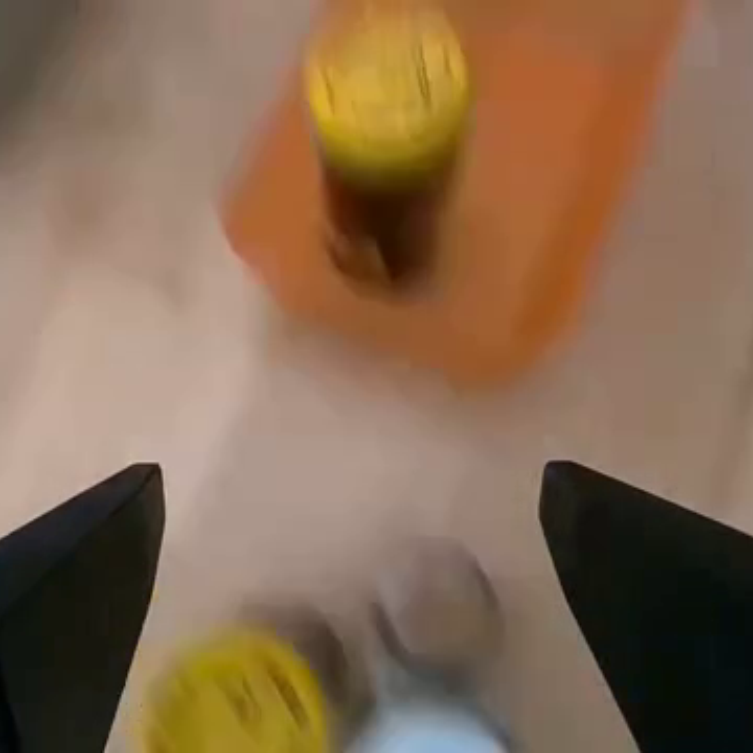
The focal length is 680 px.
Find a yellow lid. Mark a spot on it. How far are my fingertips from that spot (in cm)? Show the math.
Where the fingertips would meet: pixel (344, 501), depth ≈ 11.0 cm
Yellow lid: pixel (385, 70), depth ≈ 19.6 cm
Forward = object depth - fingertip depth = 19.6 - 11.0 = 8.6 cm
Right of the fingertips ≈ 2.0 cm
Down from the fingertips ≈ -11.0 cm
Straight-line distance = √(forward² + right² + down²) = √(8.6² + 2.0² + (-11.0)²) = 14.1 cm
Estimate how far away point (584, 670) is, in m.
0.25
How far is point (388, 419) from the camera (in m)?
0.28
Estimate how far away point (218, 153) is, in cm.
32.1
